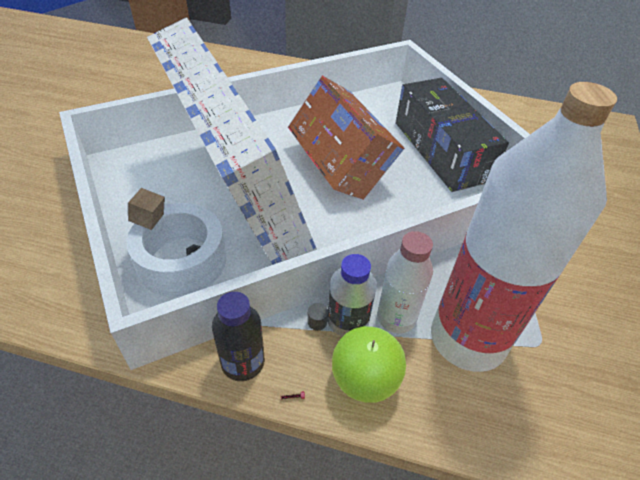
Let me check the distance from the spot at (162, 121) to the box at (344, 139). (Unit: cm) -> Approximately 30.5 cm.
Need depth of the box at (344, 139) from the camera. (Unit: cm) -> Approximately 65.4 cm.
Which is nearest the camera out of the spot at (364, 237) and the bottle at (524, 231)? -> The bottle at (524, 231).
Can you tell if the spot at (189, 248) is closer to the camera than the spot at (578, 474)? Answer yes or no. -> No.
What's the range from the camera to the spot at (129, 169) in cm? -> Approximately 72.3 cm.
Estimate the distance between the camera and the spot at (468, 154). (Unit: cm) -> Approximately 66.6 cm.
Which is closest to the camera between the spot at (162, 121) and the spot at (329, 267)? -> The spot at (329, 267).
